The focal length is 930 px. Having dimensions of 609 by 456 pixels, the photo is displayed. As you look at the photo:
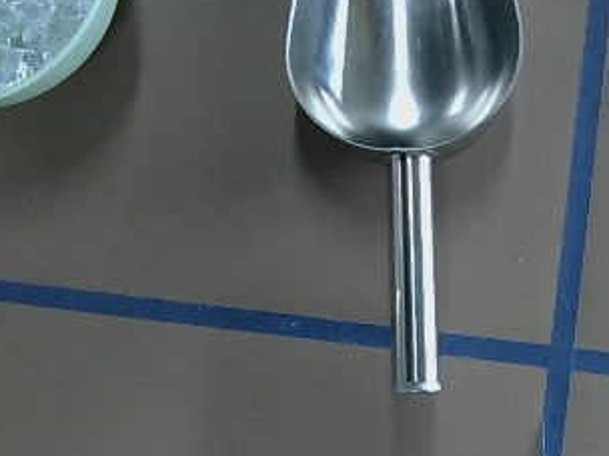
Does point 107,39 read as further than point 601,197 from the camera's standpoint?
Yes

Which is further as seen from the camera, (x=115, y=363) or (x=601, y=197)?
(x=115, y=363)

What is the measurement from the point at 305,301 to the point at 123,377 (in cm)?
8.8

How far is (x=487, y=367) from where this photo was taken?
0.40 meters

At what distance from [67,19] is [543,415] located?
0.26 metres

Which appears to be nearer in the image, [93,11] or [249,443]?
[93,11]

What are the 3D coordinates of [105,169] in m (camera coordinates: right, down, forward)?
(-0.090, -0.027, 0.436)

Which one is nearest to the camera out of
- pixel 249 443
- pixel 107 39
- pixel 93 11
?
pixel 93 11

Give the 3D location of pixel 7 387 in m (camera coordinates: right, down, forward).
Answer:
(-0.133, 0.072, 0.433)

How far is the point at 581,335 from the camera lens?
391 millimetres

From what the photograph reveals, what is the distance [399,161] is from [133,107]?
0.14 m

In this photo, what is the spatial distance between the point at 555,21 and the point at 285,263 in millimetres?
163

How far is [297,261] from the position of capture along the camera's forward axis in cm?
41.6

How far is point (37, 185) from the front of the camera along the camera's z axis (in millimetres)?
441

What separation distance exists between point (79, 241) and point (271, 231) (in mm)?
88

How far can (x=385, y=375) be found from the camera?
404mm

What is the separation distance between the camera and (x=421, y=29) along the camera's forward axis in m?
0.39

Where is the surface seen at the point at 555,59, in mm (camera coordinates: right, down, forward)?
(112, -76, 405)

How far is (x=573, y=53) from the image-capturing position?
1.325ft

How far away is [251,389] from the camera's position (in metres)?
0.41

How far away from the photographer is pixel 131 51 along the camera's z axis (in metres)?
0.44

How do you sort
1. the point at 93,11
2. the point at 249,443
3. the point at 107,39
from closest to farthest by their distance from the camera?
the point at 93,11 < the point at 249,443 < the point at 107,39

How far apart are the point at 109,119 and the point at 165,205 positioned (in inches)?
1.90
